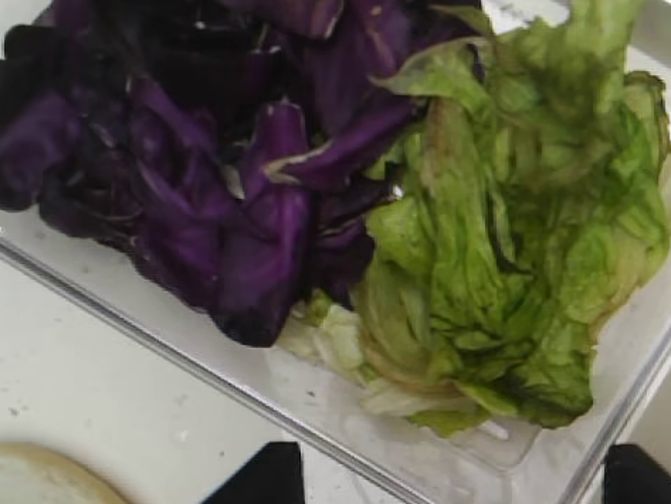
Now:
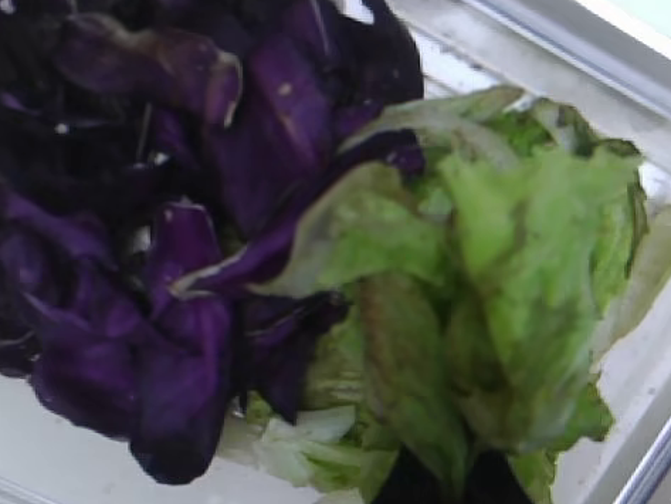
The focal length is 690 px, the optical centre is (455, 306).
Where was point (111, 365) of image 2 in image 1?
[201, 249]
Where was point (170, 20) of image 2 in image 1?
out of view
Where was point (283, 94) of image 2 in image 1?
[374, 14]
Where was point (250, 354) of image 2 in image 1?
[320, 252]
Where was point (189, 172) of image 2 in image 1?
[292, 73]
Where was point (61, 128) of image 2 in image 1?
[199, 24]
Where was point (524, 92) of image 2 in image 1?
hidden
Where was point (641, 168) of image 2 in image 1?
[669, 110]
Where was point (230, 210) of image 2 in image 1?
[319, 114]
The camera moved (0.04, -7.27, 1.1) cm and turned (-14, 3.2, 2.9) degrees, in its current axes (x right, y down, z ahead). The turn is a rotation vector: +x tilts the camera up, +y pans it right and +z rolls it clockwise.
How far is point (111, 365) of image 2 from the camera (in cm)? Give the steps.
Same point in image 1: (201, 249)
Lens distortion: small
With the camera's turn undone = (201, 249) rotated by (14, -3.2, -2.9) degrees = (135, 84)
Disparity in y = 84 - 365 = -281 px
Pixels from centre = 84 - 306 = -222 px
Depth = (focal length × move down - pixels from centre × move ahead) / disparity = (690 × (-7.27) - (-222) × 1.1) / (-281) = (-5016.3 - (-244.2)) / (-281) = -4772.1 / (-281) = 17.0 cm
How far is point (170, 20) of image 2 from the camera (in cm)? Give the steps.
Same point in image 1: out of view, so can't triangulate
Estimated depth ≈ 14.4 cm
